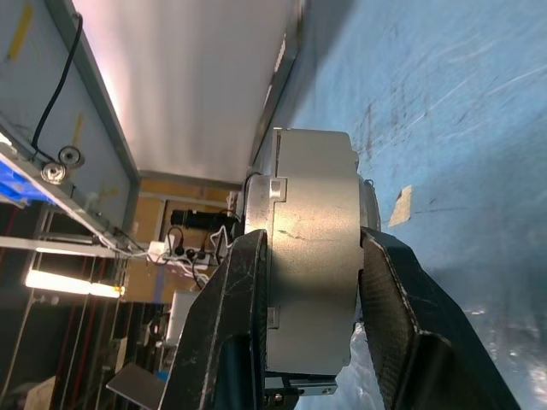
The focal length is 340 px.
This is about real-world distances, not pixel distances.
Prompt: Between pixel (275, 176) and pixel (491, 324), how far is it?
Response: Around 12.5 centimeters

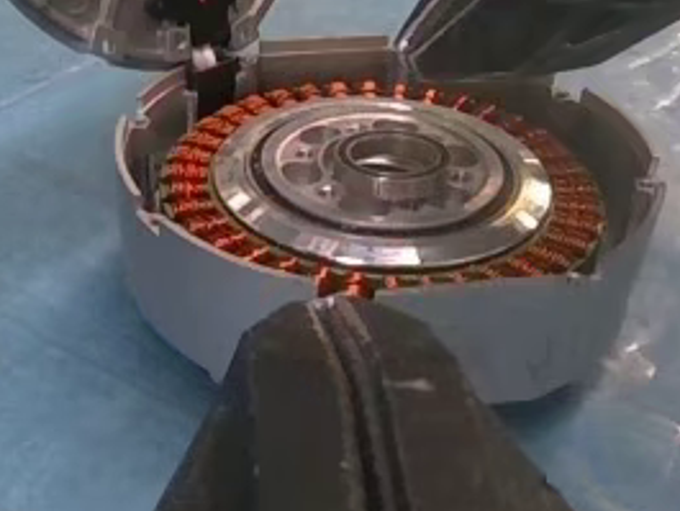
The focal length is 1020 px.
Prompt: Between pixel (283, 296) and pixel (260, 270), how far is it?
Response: Around 0.5 centimeters

